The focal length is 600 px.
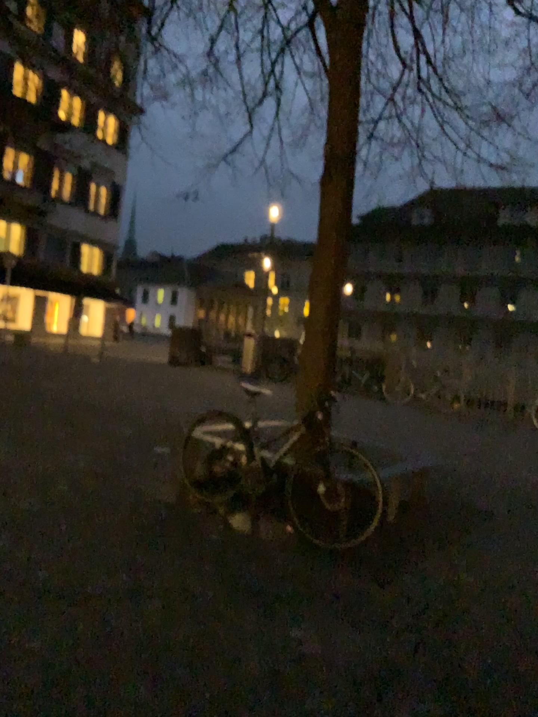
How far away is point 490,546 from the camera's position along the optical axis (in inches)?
172

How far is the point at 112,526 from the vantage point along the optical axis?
3.67 metres

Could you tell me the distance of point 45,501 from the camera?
3936mm

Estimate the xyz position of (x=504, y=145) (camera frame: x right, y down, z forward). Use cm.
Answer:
(170, -148, 434)

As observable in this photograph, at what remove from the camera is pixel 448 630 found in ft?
9.61

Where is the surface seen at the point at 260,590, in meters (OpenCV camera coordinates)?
(-0.04, 1.23, 3.08)

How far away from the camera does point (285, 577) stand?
332cm

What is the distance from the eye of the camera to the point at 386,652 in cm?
263

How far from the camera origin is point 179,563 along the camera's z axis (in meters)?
3.28

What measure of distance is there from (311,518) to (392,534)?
23.3 inches

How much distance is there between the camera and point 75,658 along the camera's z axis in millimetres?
2266

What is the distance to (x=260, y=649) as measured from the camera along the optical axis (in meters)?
2.50

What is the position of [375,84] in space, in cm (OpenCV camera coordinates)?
(68, -170, 384)

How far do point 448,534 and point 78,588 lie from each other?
2788 mm

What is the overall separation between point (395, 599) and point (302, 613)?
605mm
